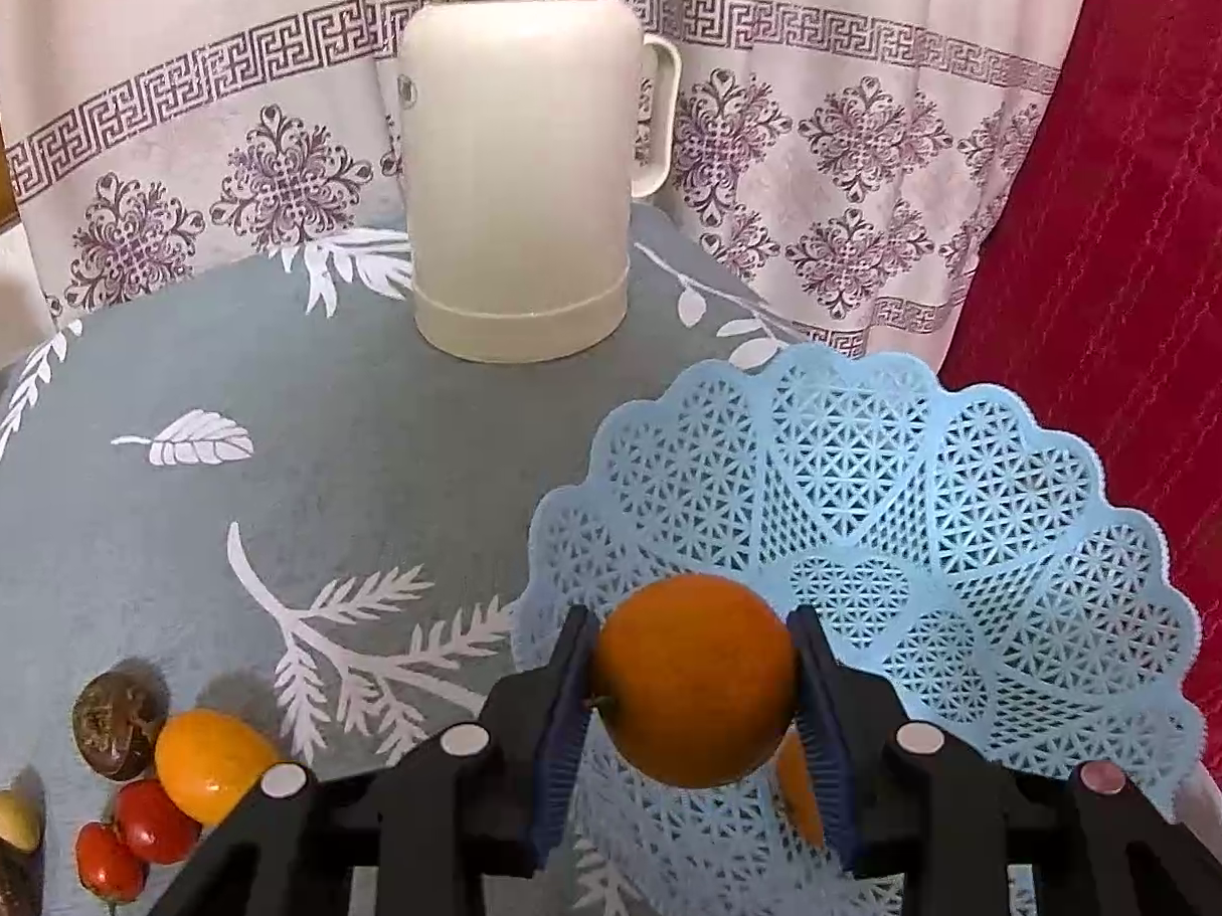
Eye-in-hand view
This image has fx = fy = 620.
Q1. depth from camera for the orange @ x=691, y=657
A1. roughly 9.7cm

Q2. The orange @ x=691, y=657 less wide than 1cm? Return a boolean.
A2. false

Q3. How much distance separates the camera from the pale blue lattice basket?
A3. roughly 23.2cm

